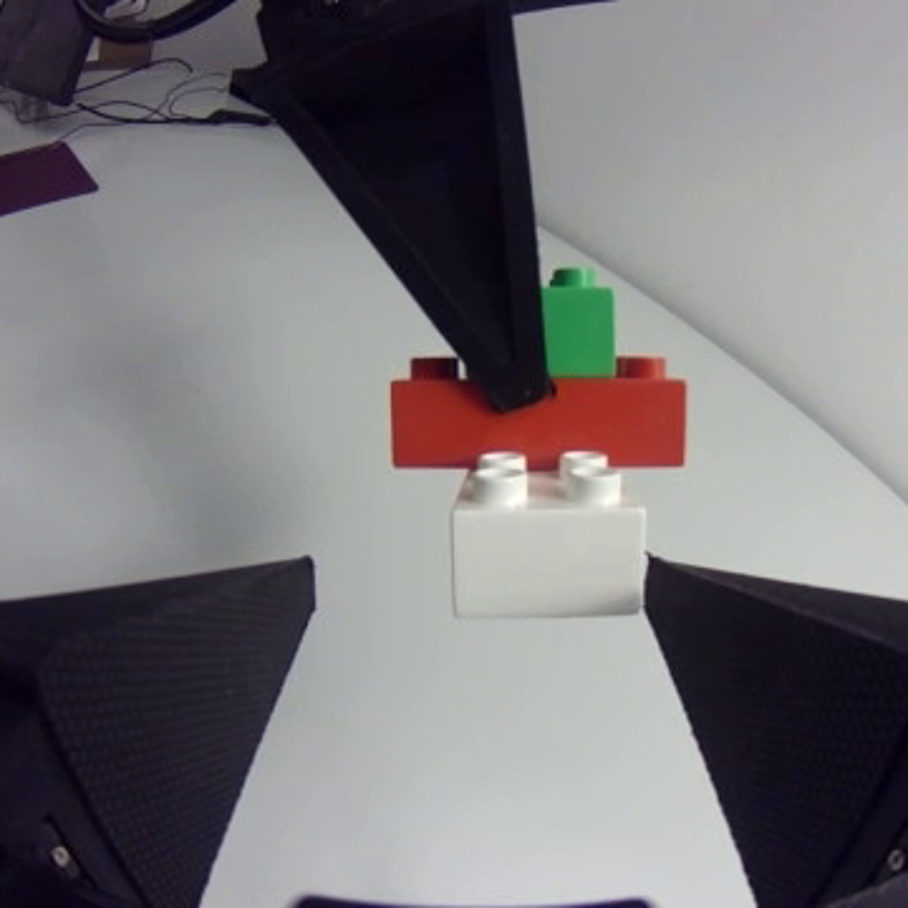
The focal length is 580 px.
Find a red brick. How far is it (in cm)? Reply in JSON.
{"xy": [535, 417], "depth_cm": 12.0}
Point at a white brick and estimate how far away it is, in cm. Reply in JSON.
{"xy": [553, 541], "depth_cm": 9.3}
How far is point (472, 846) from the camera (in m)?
0.202
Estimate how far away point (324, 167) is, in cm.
9.9
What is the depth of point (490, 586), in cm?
9.5
